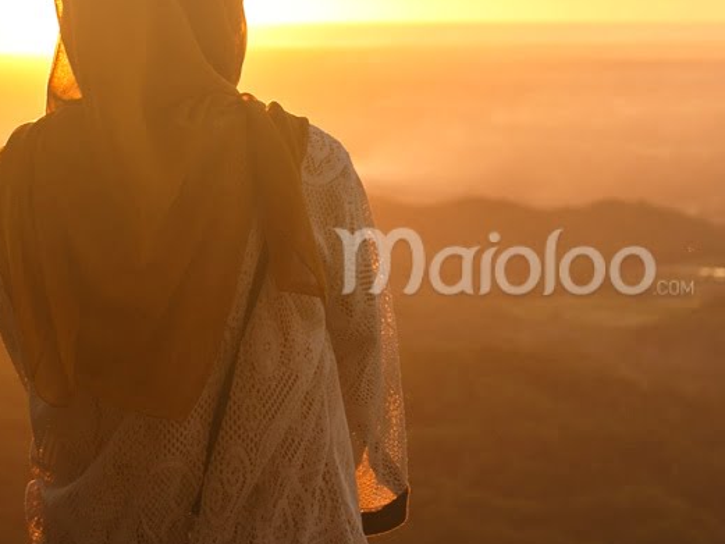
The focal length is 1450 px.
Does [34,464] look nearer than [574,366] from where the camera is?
Yes

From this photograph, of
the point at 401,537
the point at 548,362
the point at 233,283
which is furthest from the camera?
the point at 548,362

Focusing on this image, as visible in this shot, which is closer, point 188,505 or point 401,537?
point 188,505

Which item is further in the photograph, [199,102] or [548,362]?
[548,362]

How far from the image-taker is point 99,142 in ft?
7.28

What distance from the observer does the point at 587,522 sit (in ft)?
199

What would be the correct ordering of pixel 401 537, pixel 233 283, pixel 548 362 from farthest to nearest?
pixel 548 362 > pixel 401 537 > pixel 233 283

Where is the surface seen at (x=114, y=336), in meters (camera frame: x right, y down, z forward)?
(-0.36, 0.09, 2.20)

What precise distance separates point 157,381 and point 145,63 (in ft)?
1.56

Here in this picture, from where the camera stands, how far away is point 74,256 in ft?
7.32

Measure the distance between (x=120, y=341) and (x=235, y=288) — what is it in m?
0.19

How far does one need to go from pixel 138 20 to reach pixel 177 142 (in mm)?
192

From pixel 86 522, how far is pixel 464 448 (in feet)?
210

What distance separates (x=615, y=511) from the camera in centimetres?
6211

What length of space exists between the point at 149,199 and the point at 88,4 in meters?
0.32

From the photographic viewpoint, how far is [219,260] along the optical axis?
2154mm

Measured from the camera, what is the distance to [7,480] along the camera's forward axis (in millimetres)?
49752

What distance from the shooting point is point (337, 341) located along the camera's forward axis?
2.49m

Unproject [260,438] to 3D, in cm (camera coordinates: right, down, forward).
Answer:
(-15, 25, 224)

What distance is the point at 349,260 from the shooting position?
2349 mm

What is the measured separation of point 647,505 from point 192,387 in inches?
2447

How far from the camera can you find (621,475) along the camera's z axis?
6630 centimetres

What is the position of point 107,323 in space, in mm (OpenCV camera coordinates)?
(-376, 77, 2208)
